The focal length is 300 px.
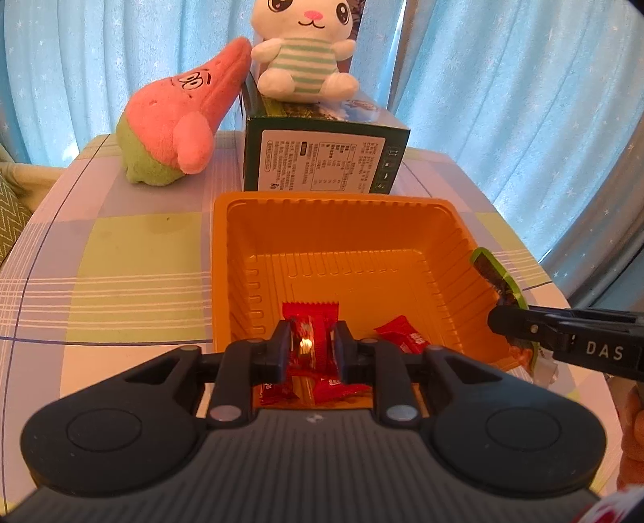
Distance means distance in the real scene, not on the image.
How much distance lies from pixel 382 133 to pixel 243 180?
0.177 m

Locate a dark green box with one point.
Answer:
[322,161]

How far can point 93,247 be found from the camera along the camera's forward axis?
281mm

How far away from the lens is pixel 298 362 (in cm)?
13.7

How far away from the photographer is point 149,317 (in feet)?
0.810

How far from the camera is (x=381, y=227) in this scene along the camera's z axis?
33.2cm

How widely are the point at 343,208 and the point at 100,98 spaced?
763 millimetres

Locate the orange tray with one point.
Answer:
(334, 205)

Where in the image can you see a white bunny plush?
(306, 52)

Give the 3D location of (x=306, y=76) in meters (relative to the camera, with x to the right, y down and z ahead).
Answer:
(-0.010, -0.195, 0.287)

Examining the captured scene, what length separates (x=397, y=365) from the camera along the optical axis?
83mm

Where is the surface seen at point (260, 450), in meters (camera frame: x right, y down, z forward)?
(-0.011, 0.038, 0.048)

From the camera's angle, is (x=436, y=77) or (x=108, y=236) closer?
(x=108, y=236)

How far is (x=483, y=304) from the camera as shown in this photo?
0.275m

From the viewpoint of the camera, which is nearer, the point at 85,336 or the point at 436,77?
the point at 85,336

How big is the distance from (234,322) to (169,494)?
0.177 metres

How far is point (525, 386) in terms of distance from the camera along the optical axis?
2.37 inches

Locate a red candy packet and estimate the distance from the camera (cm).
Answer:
(310, 318), 15.0 cm

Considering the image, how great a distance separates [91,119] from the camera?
615mm

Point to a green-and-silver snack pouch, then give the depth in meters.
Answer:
(495, 274), 0.175 meters

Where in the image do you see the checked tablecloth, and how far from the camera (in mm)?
[141,258], 288 mm

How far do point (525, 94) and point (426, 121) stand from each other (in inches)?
11.17

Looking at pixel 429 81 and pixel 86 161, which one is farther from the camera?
pixel 429 81
